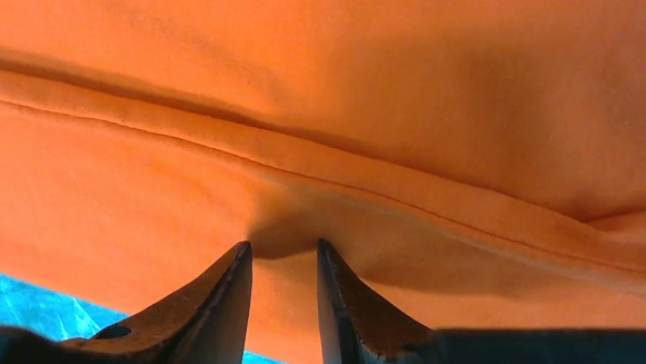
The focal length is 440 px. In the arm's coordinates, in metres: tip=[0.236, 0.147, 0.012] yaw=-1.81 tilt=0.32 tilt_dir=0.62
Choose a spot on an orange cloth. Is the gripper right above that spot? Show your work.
Orange cloth: pixel (421, 101)
Where the gripper would land: (284, 252)
Gap right in the picture ≈ 0.036 m
Gap up in the picture ≈ 0.058 m
Picture right, in the arm's axes = (cos(yaw), sin(yaw)) = (cos(-1.81), sin(-1.81)) = (-0.237, -0.972)
Picture up, in the arm's axes = (-sin(yaw), cos(yaw)) = (0.972, -0.237)
Move = gap right · picture right + gap up · picture up = 0.036 · (-0.237, -0.972) + 0.058 · (0.972, -0.237) = (0.048, -0.049) m
Target = tip + move = (0.236, 0.147) + (0.048, -0.049) = (0.284, 0.098) m
Length of the move = √(0.048² + (-0.049)²) = 0.069 m
Lined up (within 0.02 m)? 0.069 ≥ 0.02, so no
